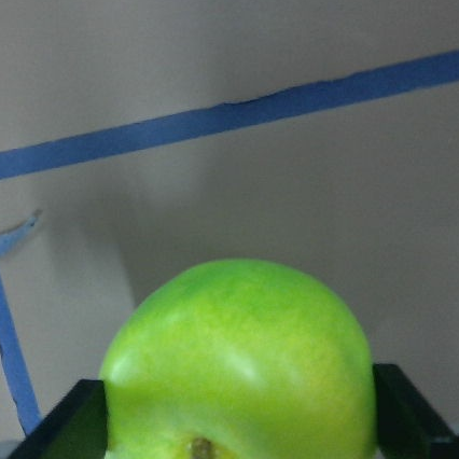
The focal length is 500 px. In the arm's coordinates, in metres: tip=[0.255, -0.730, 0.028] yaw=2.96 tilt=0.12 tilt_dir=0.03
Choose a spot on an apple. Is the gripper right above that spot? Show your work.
Apple: pixel (240, 361)
Spot straight below the gripper: (231, 381)
Gap right in the picture ≈ 0.004 m
Gap up in the picture ≈ 0.018 m
Picture right, in the arm's axes = (cos(yaw), sin(yaw)) = (cos(2.96), sin(2.96)) = (-0.984, 0.181)
Picture up, in the arm's axes = (-sin(yaw), cos(yaw)) = (-0.181, -0.984)
Move = gap right × picture right + gap up × picture up = 0.004 × (-0.984, 0.181) + 0.018 × (-0.181, -0.984) = (-0.007, -0.017) m
Target = tip + move = (0.255, -0.730) + (-0.007, -0.017) = (0.248, -0.747) m
Distance to move = √((-0.007)² + (-0.017)²) = 0.018 m
Lined up (within 0.02 m)? 0.018 < 0.02, so yes
